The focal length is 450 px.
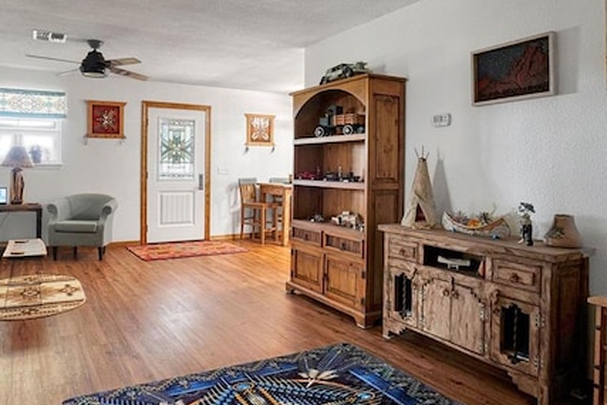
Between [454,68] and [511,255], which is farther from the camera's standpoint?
[454,68]

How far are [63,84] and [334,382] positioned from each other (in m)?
5.73

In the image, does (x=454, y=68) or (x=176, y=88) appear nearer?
(x=454, y=68)

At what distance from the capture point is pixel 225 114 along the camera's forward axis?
7.65 metres

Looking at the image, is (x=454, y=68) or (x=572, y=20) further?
(x=454, y=68)

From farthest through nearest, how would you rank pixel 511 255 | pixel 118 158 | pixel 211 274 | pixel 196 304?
pixel 118 158 > pixel 211 274 > pixel 196 304 > pixel 511 255

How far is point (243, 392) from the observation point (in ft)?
8.53

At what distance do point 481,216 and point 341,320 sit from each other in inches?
56.8

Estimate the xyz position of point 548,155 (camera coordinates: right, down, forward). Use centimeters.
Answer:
(150, -30, 300)

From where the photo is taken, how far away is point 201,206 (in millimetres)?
7516

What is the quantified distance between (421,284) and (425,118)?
133cm

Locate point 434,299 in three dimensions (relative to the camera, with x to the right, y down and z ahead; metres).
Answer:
(0.86, 0.64, 3.25)

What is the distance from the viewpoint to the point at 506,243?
2847mm

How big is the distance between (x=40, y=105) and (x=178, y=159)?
7.21 ft

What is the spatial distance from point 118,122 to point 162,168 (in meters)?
1.00

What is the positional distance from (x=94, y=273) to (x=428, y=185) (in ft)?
12.6

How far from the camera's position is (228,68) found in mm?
6066

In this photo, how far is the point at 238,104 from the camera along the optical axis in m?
7.79

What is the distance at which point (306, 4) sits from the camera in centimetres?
368

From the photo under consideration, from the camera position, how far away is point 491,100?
3267 millimetres

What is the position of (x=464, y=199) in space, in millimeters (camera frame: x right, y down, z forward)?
(1163, -32, 3515)

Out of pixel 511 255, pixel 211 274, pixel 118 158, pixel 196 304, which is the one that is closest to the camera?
pixel 511 255

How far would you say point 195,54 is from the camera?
17.3ft
